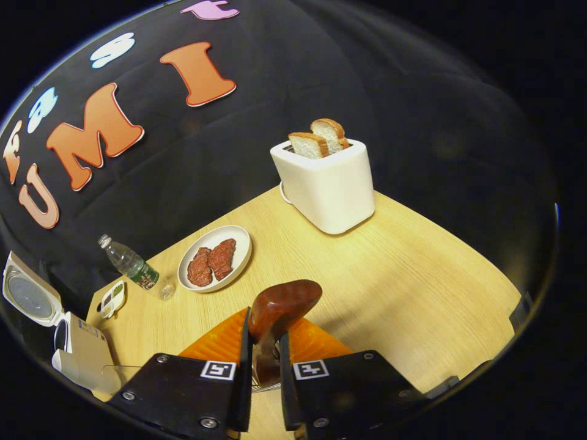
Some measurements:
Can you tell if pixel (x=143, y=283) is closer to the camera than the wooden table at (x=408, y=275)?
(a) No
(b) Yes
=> a
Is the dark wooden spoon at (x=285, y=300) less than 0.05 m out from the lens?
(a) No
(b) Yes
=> a
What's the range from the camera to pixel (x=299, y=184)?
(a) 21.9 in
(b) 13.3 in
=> b
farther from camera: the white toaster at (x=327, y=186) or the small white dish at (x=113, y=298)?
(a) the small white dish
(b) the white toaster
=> a
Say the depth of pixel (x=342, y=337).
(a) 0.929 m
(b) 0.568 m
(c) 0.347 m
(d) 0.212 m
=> d
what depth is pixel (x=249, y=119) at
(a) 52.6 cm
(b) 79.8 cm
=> a
